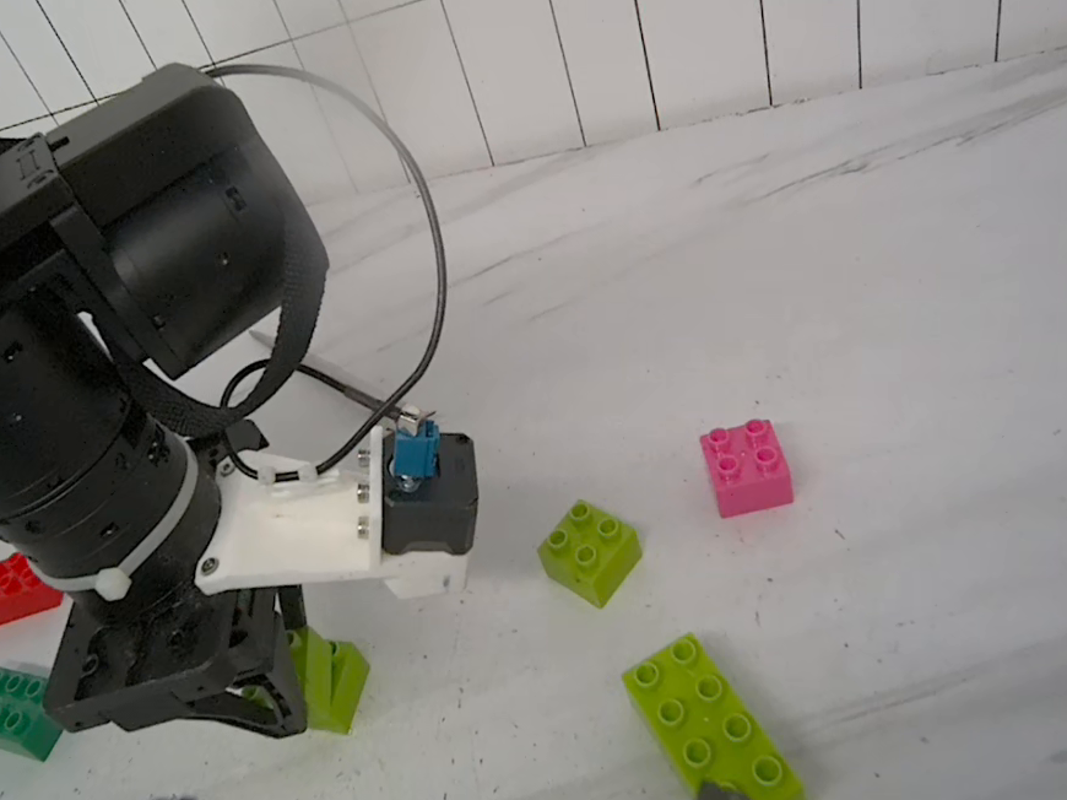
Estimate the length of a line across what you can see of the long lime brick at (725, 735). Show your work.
Real size: about 3.2 cm
Opposite edges: (677, 771), (753, 716)
Size in pixels = sqrt((753 - 677)^2 + (771 - 716)^2) = 94 px
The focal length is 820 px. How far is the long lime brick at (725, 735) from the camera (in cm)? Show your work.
Distance from the camera = focal length * real size / size in pixels = 820 * 3.2 / 94 = 27.9 cm
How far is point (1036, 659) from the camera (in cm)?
28.7
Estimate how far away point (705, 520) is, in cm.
37.4
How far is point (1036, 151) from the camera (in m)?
0.463
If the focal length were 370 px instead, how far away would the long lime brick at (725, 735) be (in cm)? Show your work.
Distance from the camera = focal length * real size / size in pixels = 370 * 3.2 / 94 = 12.6 cm
